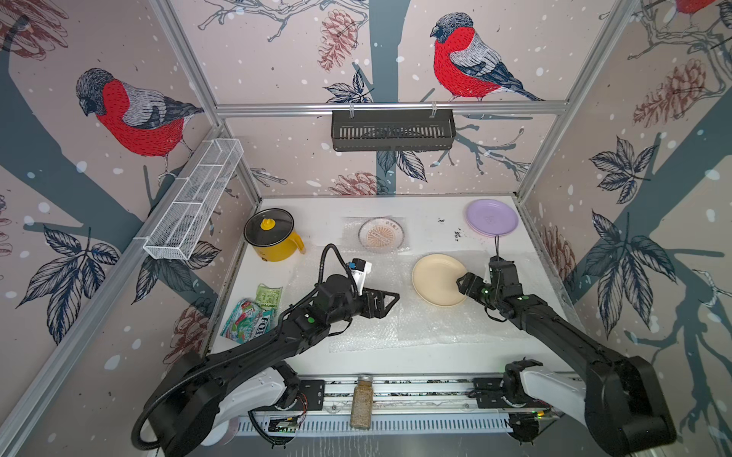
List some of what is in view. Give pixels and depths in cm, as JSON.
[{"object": "purple plate in bubble wrap", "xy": [489, 218], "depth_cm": 113.9}, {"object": "spice jar with granules", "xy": [361, 405], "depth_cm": 69.1}, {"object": "black hanging wire basket", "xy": [363, 133], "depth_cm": 108.0}, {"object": "white wire mesh shelf", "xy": [177, 232], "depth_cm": 71.8}, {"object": "patterned plate in bubble wrap", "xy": [375, 235], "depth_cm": 109.0}, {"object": "yellow pot with black lid", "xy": [271, 235], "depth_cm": 103.0}]
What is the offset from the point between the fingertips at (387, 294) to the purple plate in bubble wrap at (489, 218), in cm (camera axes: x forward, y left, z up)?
35.8, -43.7, 21.7
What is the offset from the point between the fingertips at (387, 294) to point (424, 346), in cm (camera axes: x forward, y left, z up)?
4.9, -11.4, -16.9
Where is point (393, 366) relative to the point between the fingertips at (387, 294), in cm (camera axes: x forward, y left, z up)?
1.9, -1.9, -21.3
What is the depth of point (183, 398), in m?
0.443
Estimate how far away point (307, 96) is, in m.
0.926
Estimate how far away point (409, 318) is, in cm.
87.3
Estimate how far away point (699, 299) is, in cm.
55.9
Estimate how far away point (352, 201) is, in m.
1.253
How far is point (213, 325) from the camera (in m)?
0.923
